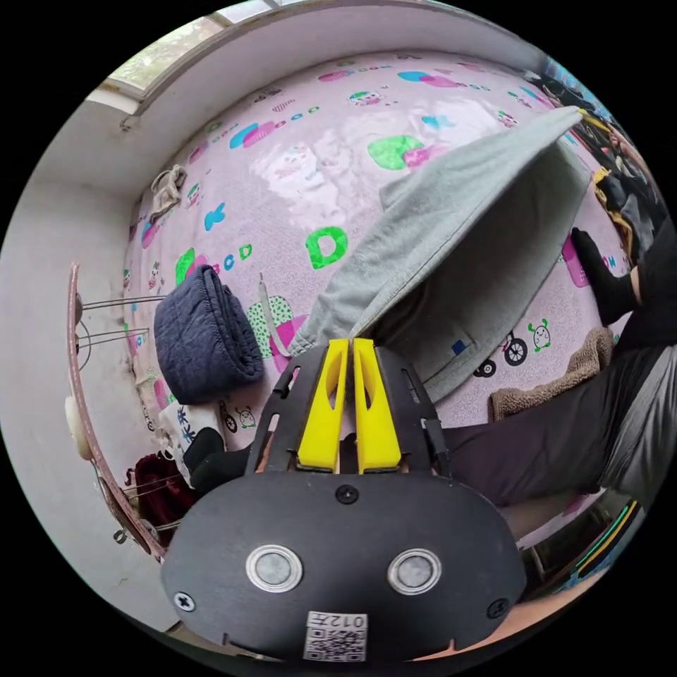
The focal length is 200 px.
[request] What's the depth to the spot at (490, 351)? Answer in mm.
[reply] around 248 mm
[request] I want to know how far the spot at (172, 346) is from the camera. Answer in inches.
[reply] around 11.5 in
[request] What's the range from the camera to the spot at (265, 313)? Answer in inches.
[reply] around 14.0 in
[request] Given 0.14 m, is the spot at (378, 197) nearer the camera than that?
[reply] no
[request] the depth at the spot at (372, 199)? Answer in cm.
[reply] around 28.8 cm
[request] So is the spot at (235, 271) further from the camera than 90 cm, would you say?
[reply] no
